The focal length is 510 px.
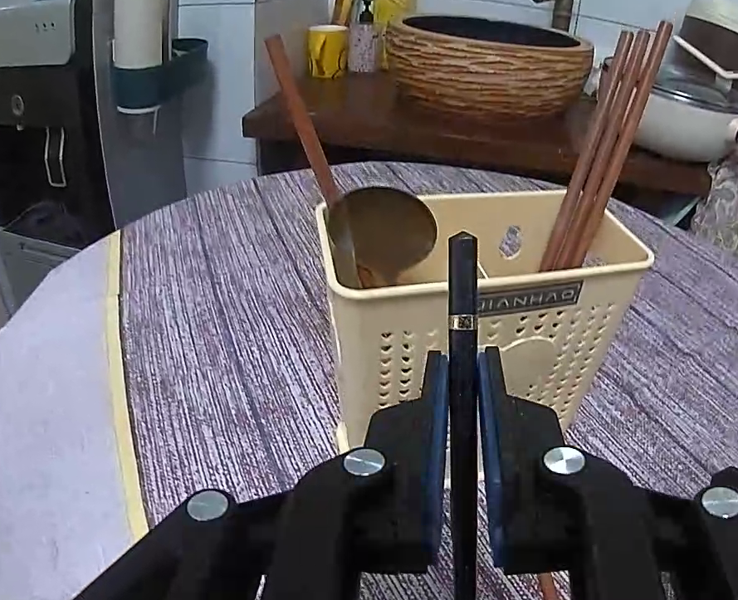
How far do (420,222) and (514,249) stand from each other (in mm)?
77

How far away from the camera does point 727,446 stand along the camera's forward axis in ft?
0.926

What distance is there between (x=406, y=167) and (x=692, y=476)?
18.98 inches

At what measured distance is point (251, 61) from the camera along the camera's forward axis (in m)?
0.792

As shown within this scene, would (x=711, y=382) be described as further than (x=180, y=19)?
No

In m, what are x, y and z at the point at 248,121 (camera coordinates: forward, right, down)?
(0.792, -0.208, -0.286)

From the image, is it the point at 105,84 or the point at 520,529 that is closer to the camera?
the point at 520,529

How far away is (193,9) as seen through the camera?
0.750 m

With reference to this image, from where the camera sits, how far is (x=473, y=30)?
3.103 ft

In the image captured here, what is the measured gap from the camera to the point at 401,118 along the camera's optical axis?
2.597ft

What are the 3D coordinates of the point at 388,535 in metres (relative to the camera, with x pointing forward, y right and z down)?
(0.073, 0.002, 0.036)

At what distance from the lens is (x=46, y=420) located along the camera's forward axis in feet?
0.969

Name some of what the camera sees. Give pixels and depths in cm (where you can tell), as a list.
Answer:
- woven basin (486, 73): 69.5 cm
- water dispenser (46, 106)
- round table (30, 423)
- cream perforated utensil holder (528, 332): 20.7 cm
- ladle (383, 226): 20.6 cm
- black chopstick (461, 340): 11.8 cm

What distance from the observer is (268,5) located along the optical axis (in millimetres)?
777

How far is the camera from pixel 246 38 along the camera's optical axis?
2.521 feet

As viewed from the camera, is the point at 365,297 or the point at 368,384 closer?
the point at 365,297

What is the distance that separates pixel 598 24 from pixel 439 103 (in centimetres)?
52.8

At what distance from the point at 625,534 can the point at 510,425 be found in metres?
0.033
